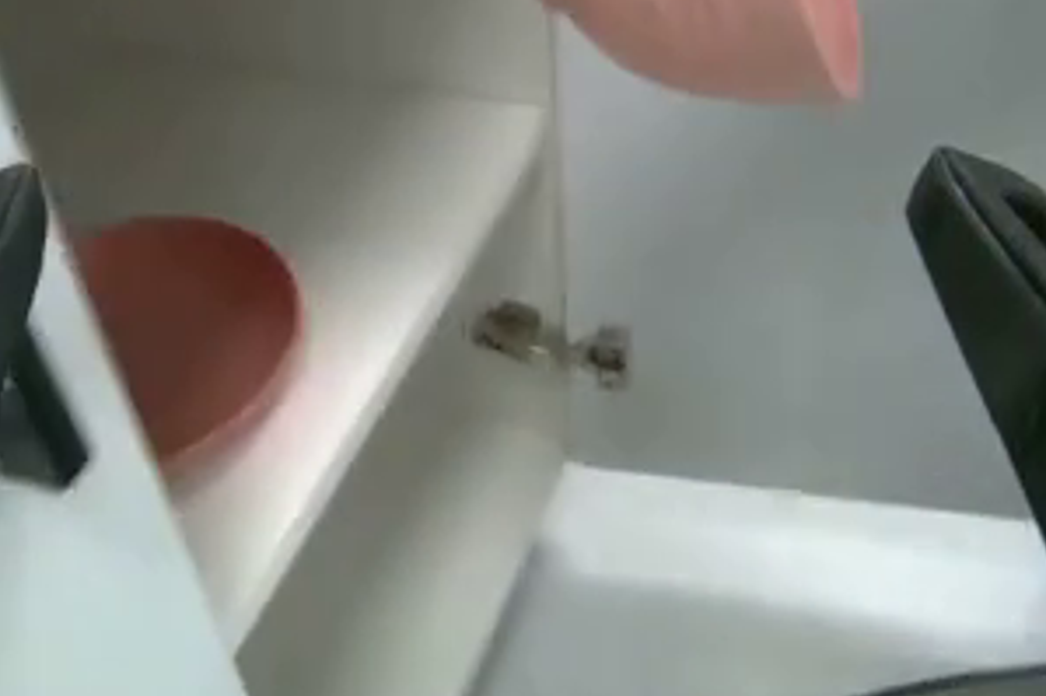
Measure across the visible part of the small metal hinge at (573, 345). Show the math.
Actual span ≈ 10.2 cm
Edge pixels: (480, 315), (630, 363)
Span in the image = √((630 - 480)² + (363 - 315)²) = 157 px
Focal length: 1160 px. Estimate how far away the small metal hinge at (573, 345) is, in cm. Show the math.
Depth = focal length · actual span / span in the image = 1160 · 10.2 / 157 = 75.4 cm
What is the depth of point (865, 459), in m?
0.757
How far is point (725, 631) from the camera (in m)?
0.860
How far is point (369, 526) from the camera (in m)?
0.808
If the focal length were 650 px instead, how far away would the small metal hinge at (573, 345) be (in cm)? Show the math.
Depth = focal length · actual span / span in the image = 650 · 10.2 / 157 = 42.2 cm
